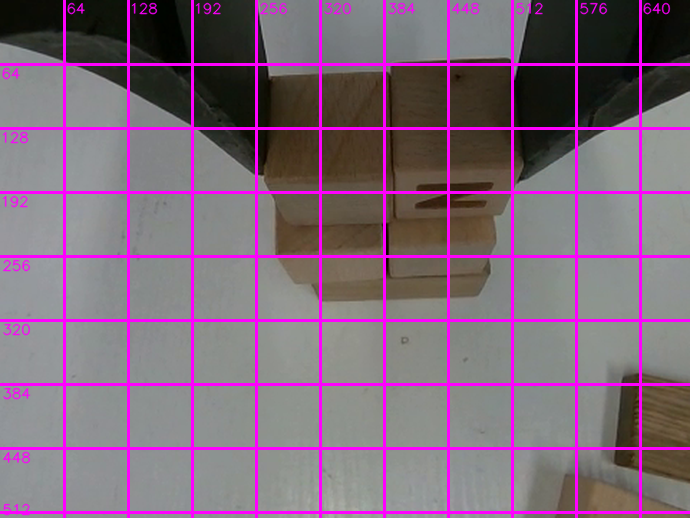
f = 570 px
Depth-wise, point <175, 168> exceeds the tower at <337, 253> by 8 centimeters.
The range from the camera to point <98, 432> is 20 centimeters.
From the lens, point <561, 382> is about 20 centimeters away.
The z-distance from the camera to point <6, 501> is 20 centimeters.
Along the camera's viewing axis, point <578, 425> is 19 centimeters out.
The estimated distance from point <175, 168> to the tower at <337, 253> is 11 centimeters.
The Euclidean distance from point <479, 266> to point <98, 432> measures 15 centimeters.
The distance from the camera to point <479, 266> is 17 centimeters.
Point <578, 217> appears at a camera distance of 21 centimeters.
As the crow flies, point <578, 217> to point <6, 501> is 23 centimeters.
